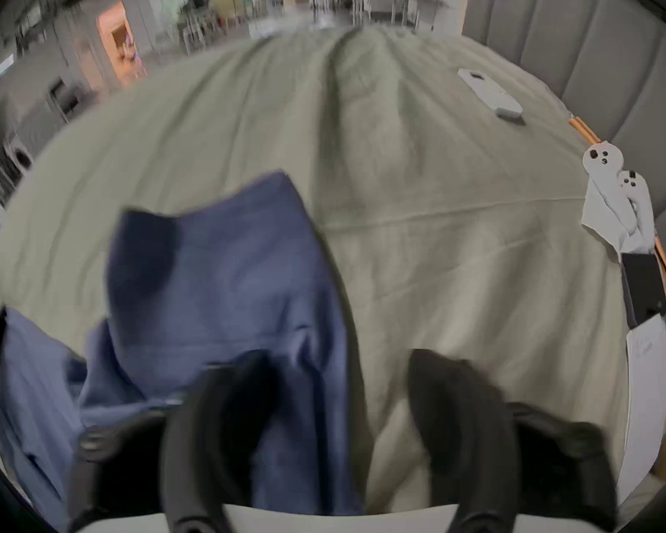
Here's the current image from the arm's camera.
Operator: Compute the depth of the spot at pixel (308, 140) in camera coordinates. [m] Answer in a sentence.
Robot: Measured from the camera, the spot at pixel (308, 140) is 0.156 metres away.
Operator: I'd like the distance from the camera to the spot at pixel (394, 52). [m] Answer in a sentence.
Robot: In camera coordinates, the spot at pixel (394, 52) has a depth of 0.253 metres.
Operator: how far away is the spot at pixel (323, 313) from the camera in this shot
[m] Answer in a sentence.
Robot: Looking through the camera, the spot at pixel (323, 313) is about 0.107 metres away.
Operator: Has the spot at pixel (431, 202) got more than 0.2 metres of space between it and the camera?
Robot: no
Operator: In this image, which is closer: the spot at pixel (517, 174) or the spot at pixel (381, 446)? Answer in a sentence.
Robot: In the depth comparison of the spot at pixel (517, 174) and the spot at pixel (381, 446), the closer one is the spot at pixel (381, 446).
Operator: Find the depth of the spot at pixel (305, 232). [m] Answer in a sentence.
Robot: In camera coordinates, the spot at pixel (305, 232) has a depth of 0.123 metres.
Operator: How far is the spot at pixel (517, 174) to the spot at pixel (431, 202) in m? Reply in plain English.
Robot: Straight-line distance, the spot at pixel (517, 174) to the spot at pixel (431, 202): 0.102 metres.
